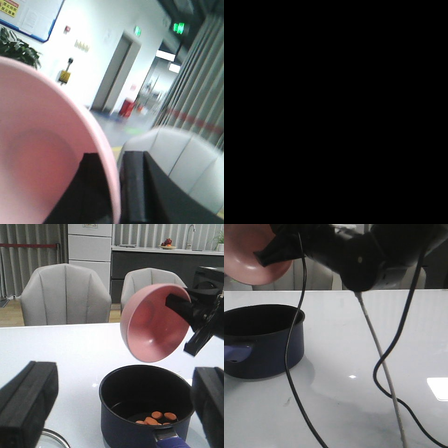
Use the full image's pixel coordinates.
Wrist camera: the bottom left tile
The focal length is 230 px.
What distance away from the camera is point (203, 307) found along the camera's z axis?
346mm

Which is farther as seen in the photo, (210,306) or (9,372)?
(9,372)

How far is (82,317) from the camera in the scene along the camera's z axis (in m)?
1.385

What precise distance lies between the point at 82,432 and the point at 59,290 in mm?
1040

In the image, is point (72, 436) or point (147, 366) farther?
point (147, 366)

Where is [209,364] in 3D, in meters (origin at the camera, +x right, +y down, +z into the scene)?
(0.291, 0.084, 0.675)

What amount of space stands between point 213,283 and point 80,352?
5.969 feet

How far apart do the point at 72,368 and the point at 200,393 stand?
56.4 cm

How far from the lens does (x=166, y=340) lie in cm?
40.2

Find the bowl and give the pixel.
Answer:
(152, 327)

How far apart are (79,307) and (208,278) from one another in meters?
1.433

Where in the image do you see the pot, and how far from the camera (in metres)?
(126,429), 0.351 metres

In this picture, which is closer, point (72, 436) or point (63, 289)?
point (72, 436)

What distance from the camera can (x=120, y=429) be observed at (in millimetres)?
360

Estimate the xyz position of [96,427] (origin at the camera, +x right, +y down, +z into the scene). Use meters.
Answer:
(-0.028, 0.173, 0.449)

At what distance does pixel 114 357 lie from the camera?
2.263 feet

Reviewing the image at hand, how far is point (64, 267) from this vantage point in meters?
1.355

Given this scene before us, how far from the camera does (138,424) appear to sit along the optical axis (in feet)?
1.109

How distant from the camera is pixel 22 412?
0.262ft
